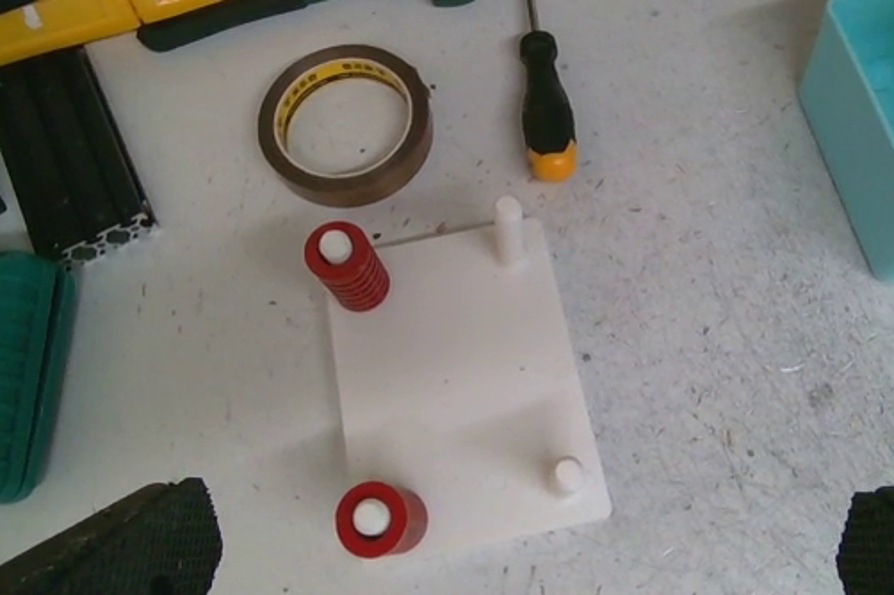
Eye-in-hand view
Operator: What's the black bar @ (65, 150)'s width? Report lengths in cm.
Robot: It measures about 6.4 centimeters.
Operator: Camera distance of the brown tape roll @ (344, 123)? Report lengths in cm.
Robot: I'd estimate 41.8 centimeters.
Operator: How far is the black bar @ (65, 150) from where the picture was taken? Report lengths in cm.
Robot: Approximately 39.6 centimeters.
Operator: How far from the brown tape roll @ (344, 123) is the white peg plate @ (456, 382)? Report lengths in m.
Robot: They're about 0.178 meters apart.
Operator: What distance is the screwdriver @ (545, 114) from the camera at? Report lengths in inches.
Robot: 15.1 inches, roughly.
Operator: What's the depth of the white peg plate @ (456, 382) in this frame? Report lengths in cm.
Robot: It's 34.8 centimeters away.
